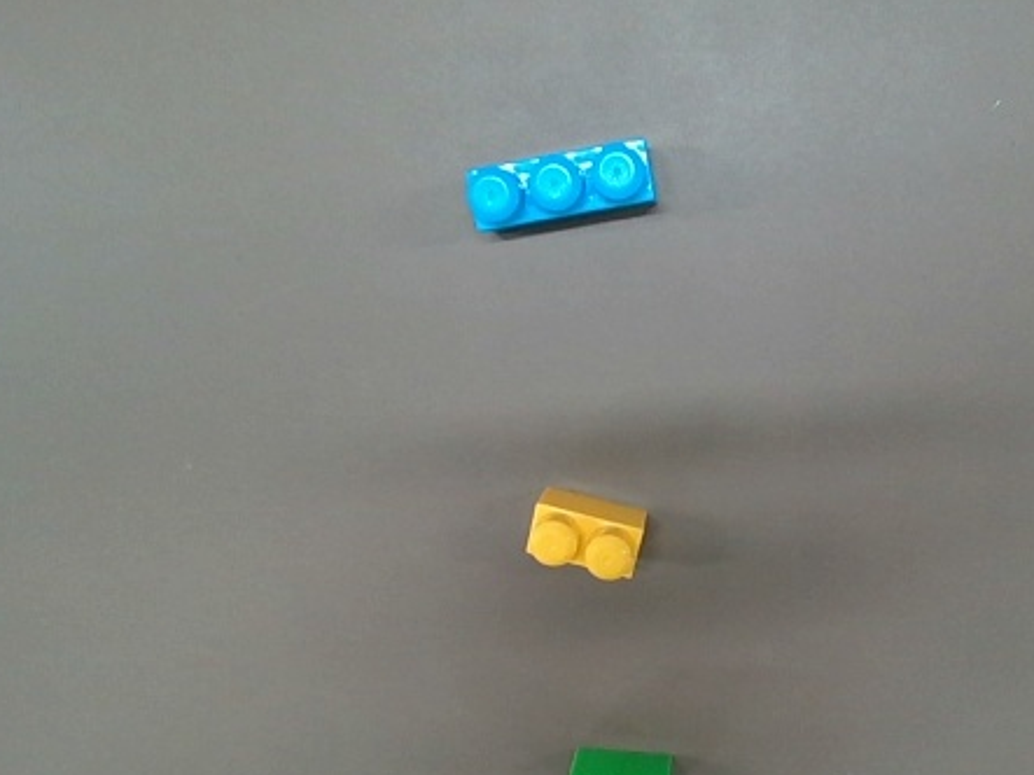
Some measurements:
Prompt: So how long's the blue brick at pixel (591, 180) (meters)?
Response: Roughly 0.093 m at its longest.

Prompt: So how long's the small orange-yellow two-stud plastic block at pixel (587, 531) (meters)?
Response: Roughly 0.060 m at its longest.

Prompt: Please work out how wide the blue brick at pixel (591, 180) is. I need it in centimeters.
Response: 3.0 cm, roughly.

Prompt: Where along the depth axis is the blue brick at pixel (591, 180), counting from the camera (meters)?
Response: It's 0.454 m away.

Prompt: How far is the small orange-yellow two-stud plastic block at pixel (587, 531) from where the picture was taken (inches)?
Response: About 19.9 in from the camera.

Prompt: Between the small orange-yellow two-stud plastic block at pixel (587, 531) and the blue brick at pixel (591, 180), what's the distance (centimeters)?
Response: About 18.6 cm.

